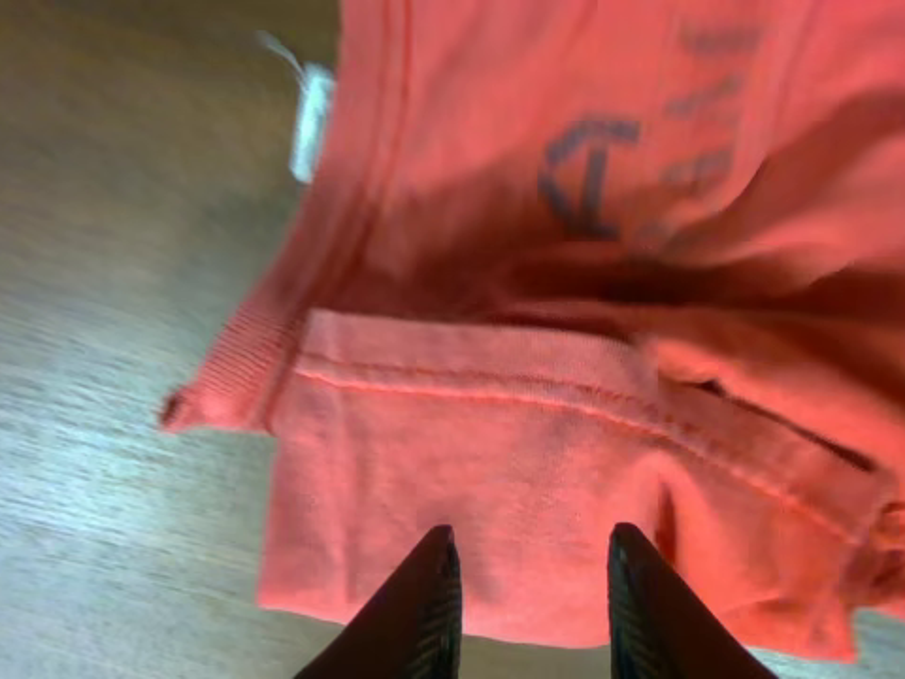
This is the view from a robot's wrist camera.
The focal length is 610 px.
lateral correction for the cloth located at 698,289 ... Right
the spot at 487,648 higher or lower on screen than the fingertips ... Lower
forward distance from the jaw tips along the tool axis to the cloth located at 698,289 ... 4.1 in
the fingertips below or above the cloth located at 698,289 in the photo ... Below
